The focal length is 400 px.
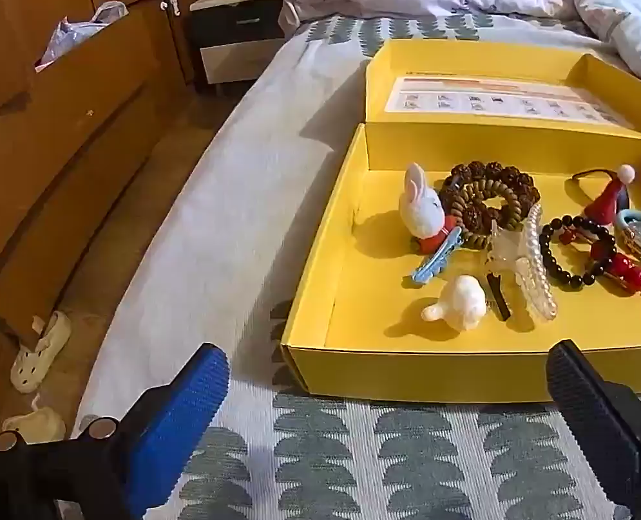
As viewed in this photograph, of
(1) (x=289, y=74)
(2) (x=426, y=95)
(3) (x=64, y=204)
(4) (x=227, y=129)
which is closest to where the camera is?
(2) (x=426, y=95)

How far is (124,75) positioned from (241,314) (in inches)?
36.99

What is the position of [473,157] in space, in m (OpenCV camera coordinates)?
(0.150, -0.102, 0.365)

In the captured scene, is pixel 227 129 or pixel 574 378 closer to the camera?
pixel 574 378

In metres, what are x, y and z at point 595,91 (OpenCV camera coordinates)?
(0.389, -0.241, 0.434)

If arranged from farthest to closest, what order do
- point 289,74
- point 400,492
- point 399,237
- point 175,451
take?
point 289,74 > point 399,237 > point 400,492 > point 175,451

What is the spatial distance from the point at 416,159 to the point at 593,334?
0.794 ft

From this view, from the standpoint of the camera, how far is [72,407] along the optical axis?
0.735 metres

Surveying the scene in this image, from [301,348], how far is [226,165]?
30.5 cm

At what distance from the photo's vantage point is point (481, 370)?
7.33 inches

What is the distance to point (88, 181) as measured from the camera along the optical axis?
2.933ft

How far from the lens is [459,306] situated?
22.8cm

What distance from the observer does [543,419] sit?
20.5 centimetres

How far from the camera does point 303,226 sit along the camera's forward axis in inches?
13.37

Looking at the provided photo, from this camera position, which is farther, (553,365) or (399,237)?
(399,237)

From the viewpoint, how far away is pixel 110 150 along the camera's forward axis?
0.964 metres

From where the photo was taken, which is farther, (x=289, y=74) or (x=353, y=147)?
(x=289, y=74)

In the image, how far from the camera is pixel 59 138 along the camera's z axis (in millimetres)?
722

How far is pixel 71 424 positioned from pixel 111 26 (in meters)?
0.951

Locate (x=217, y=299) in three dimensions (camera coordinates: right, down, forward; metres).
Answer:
(-0.082, 0.031, 0.307)

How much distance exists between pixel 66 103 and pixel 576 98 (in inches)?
38.39

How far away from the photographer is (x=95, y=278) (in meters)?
0.978

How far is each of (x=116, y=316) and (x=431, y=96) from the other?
0.407m
